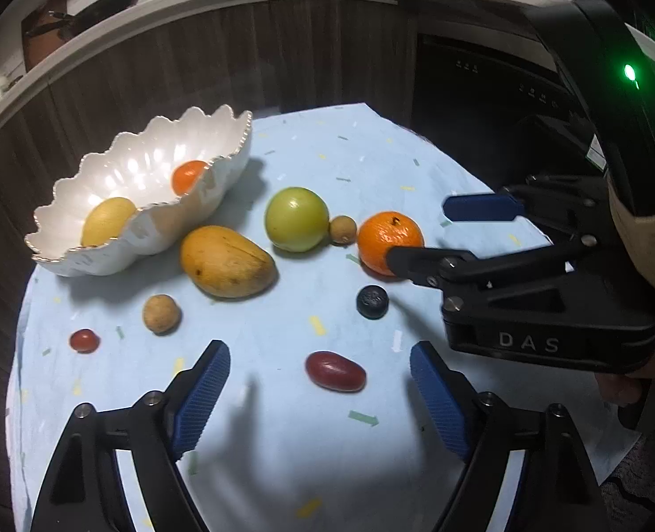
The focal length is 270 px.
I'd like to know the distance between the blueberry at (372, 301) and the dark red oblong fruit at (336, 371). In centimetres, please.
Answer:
5.2 cm
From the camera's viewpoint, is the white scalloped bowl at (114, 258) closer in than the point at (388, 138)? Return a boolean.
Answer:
true
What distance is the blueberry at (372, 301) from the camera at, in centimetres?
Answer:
16.5 cm
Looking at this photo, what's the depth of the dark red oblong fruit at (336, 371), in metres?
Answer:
0.131 m
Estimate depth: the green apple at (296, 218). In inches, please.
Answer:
7.2 in
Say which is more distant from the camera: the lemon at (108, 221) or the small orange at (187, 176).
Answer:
the small orange
